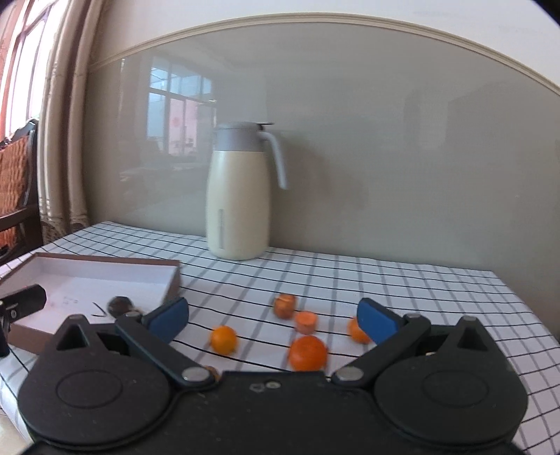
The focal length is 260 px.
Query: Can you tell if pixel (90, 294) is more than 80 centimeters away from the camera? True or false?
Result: False.
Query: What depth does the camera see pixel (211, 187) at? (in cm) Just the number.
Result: 50.2
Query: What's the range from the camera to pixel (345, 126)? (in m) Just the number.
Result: 0.506
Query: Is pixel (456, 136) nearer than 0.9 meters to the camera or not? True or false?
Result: True.
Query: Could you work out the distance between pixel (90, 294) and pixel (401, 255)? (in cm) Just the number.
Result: 63.5
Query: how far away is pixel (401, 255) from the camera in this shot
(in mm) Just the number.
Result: 554
